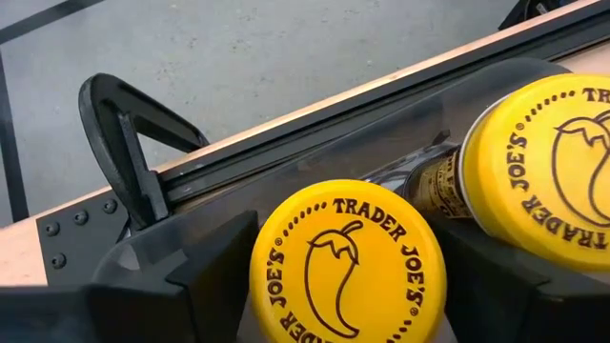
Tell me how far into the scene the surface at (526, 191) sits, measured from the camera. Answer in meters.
0.071m
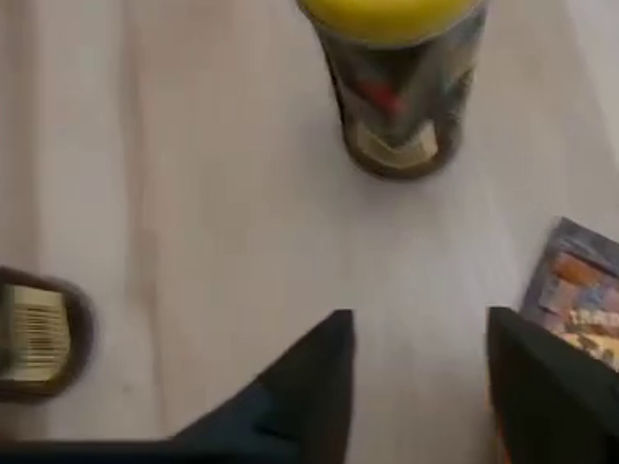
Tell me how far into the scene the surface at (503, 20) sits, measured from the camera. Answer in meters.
0.216m
